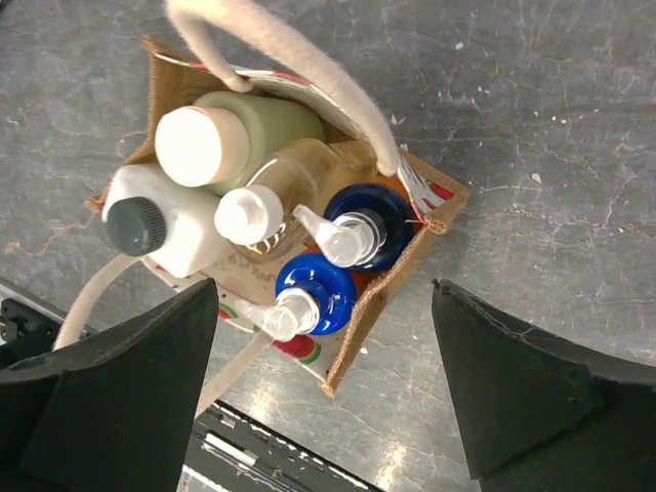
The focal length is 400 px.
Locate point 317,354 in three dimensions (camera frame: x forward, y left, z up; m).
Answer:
(0.264, 0.007, -0.071)

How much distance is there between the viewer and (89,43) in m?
0.430

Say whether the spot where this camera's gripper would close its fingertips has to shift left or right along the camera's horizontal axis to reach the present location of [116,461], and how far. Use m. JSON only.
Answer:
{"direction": "left", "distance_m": 0.041}

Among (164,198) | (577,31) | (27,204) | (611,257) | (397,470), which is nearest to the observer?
(164,198)

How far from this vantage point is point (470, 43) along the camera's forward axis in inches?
12.40

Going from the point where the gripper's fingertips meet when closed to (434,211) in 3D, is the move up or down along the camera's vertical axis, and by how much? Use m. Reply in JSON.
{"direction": "up", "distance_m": 0.037}

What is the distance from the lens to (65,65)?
0.447 meters

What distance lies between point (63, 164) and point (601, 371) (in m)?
0.568

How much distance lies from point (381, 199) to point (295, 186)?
50mm

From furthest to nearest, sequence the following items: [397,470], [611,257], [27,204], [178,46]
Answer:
[27,204] > [397,470] > [178,46] > [611,257]

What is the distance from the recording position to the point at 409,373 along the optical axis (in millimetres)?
399

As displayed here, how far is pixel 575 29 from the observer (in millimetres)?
292

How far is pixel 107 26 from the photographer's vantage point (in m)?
0.418

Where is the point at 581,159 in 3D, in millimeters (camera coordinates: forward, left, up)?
(309, -198, 69)

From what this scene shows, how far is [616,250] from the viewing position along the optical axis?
0.316 m

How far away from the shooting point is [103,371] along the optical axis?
0.074m

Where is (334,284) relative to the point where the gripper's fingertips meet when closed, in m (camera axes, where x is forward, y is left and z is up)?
(0.100, -0.006, -0.006)

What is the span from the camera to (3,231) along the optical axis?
0.544m

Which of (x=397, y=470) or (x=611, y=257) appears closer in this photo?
(x=611, y=257)

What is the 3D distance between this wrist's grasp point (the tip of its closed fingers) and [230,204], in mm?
82

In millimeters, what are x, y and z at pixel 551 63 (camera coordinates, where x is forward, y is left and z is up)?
(301, -170, 140)

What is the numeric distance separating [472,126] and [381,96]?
80 millimetres

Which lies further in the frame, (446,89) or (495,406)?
(446,89)

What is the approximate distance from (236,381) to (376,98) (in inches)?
13.74

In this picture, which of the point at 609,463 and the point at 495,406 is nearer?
the point at 609,463

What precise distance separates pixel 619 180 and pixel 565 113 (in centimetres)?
6.7

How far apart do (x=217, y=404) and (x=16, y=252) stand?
0.351m
